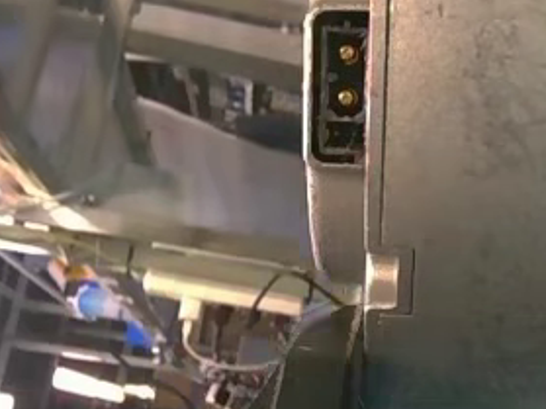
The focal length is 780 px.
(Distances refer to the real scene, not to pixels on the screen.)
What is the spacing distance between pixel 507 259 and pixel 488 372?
14 mm

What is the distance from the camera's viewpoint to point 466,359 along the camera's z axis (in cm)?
7.9

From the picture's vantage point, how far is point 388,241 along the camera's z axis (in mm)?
75

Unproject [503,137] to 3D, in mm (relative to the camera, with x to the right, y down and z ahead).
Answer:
(22, -6, 71)

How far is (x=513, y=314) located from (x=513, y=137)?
1.8 cm

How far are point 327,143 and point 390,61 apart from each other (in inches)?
0.72

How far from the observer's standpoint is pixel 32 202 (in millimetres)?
887

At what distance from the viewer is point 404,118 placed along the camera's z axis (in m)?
0.073

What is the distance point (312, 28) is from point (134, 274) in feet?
2.795

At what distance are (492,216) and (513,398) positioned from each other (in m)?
0.023

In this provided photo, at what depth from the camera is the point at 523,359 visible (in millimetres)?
78

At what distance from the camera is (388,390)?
8.3 cm

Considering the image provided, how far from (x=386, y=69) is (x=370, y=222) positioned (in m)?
0.015

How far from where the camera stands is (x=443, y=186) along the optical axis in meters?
0.073

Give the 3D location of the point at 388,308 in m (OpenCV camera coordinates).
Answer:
(0.012, 0.011, 0.078)

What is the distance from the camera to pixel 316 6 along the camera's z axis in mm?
89

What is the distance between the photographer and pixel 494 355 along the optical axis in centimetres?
7.8

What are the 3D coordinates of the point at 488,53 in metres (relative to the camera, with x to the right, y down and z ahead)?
(0.020, -0.014, 0.071)
